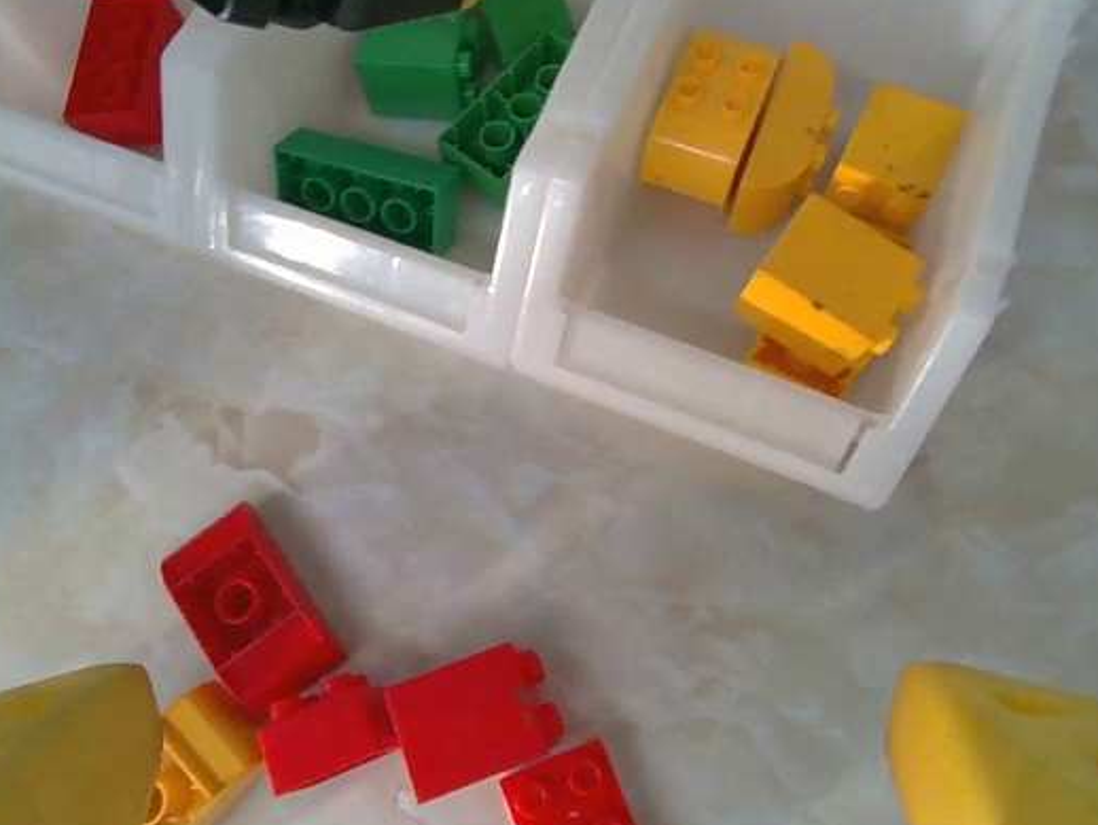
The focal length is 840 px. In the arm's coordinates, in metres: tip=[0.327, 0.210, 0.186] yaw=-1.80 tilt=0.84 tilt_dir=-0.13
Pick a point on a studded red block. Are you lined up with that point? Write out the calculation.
Studded red block: at (569, 806)
Spot straight below the gripper: (584, 721)
Offset right in the image ≈ -0.004 m
Offset up in the image ≈ -0.022 m
Image right, in the arm's axes = (cos(yaw), sin(yaw)) = (cos(-1.80), sin(-1.80)) = (-0.227, -0.974)
Image up, in the arm's axes = (-sin(yaw), cos(yaw)) = (0.974, -0.227)
Move = offset right * image right + offset up * image up = -0.004 * (-0.227, -0.974) + (-0.022) * (0.974, -0.227) = (-0.021, 0.009) m
New position = tip + move = (0.327, 0.210) + (-0.021, 0.009) = (0.306, 0.219) m
Length of the move = sqrt((-0.021)^2 + 0.009^2) = 0.023 m
Lined up (within 0.02 m)? 0.023 >= 0.02, so no
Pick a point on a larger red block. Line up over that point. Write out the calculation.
Larger red block: at (268, 641)
Spot straight below the gripper: (584, 721)
Offset right in the image ≈ -0.093 m
Offset up in the image ≈ 0.024 m
Image right, in the arm's axes = (cos(yaw), sin(yaw)) = (cos(-1.80), sin(-1.80)) = (-0.227, -0.974)
Image up, in the arm's axes = (-sin(yaw), cos(yaw)) = (0.974, -0.227)
Move = offset right * image right + offset up * image up = -0.093 * (-0.227, -0.974) + 0.024 * (0.974, -0.227) = (0.044, 0.085) m
New position = tip + move = (0.327, 0.210) + (0.044, 0.085) = (0.371, 0.295) m
Length of the move = sqrt(0.044^2 + 0.085^2) = 0.096 m
Lined up before the move (within 0.02 m)? 0.096 >= 0.02, so no
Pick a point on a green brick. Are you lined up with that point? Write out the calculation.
Green brick: at (399, 196)
Spot straight below the gripper: (584, 721)
Offset right in the image ≈ -0.054 m
Offset up in the image ≈ 0.167 m
Image right, in the arm's axes = (cos(yaw), sin(yaw)) = (cos(-1.80), sin(-1.80)) = (-0.227, -0.974)
Image up, in the arm's axes = (-sin(yaw), cos(yaw)) = (0.974, -0.227)
Move = offset right * image right + offset up * image up = -0.054 * (-0.227, -0.974) + 0.167 * (0.974, -0.227) = (0.175, 0.015) m
New position = tip + move = (0.327, 0.210) + (0.175, 0.015) = (0.502, 0.225) m
Length of the move = sqrt(0.175^2 + 0.015^2) = 0.176 m
Lined up (within 0.02 m)? 0.176 >= 0.02, so no
